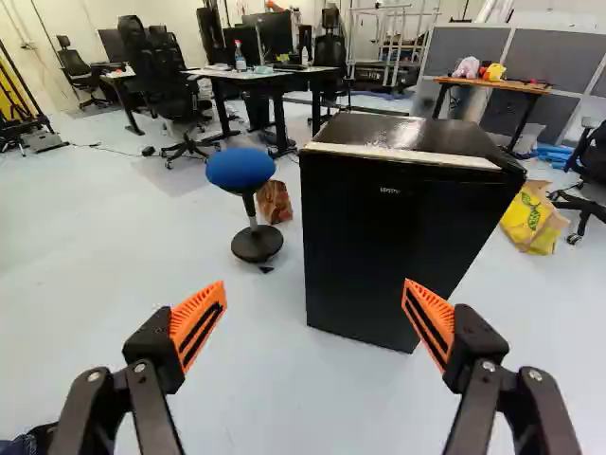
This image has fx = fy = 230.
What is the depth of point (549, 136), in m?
2.388
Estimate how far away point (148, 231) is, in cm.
158.1
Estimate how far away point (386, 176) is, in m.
0.493
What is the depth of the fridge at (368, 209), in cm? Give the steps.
Physical span ≈ 51.7 cm
Edge pixels: (299, 164), (465, 273)
Span in pixels = √((465 − 299)² + (273 − 164)²) = 199 px
Distance from the camera = focal length × physical span / span in pixels = 230 × 51.7 / 199 = 59.8 cm
